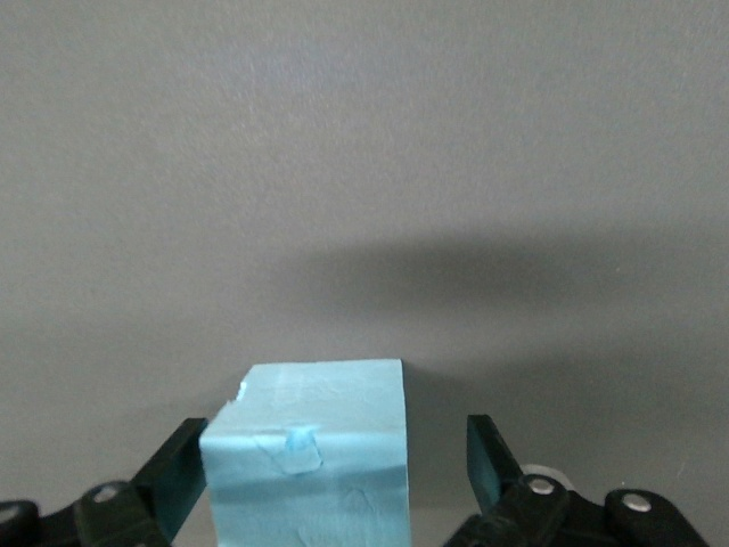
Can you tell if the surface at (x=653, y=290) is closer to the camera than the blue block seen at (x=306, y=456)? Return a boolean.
False

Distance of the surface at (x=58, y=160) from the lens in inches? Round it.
The surface at (x=58, y=160) sits about 7 inches away.

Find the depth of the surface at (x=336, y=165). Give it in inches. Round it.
The depth is 7 inches.

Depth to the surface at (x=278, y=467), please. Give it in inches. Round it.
5 inches from the camera.

